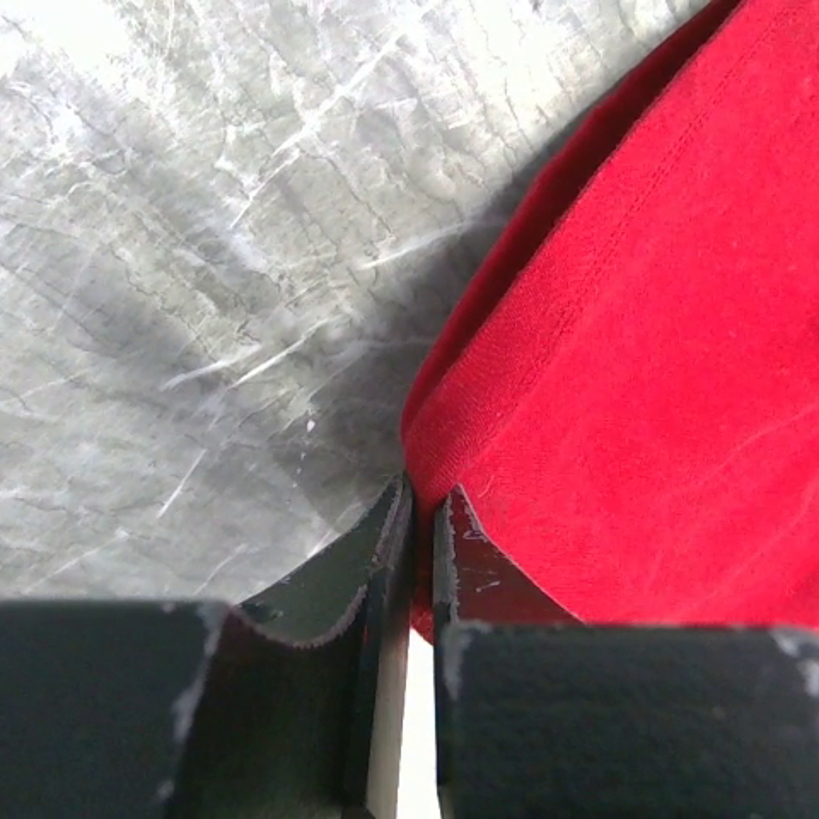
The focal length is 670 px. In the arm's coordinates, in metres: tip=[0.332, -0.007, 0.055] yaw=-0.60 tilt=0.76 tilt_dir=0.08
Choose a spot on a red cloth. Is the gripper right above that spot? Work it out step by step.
Red cloth: pixel (708, 388)
Spot straight below the gripper: (337, 422)
Gap right in the picture ≈ 0.140 m
Gap up in the picture ≈ -0.017 m (measured parallel to the ground, though from here the point appears above the landing spot)
Picture right, in the arm's axes = (cos(yaw), sin(yaw)) = (cos(-0.60), sin(-0.60)) = (0.825, -0.565)
Picture up, in the arm's axes = (-sin(yaw), cos(yaw)) = (0.565, 0.825)
Move = gap right × picture right + gap up × picture up = 0.140 × (0.825, -0.565) + (-0.017) × (0.565, 0.825) = (0.106, -0.093) m
Target = tip + move = (0.332, -0.007) + (0.106, -0.093) = (0.438, -0.100) m
Length of the move = √(0.106² + (-0.093)²) = 0.141 m
Lined up (within 0.02 m)? 0.141 ≥ 0.02, so no
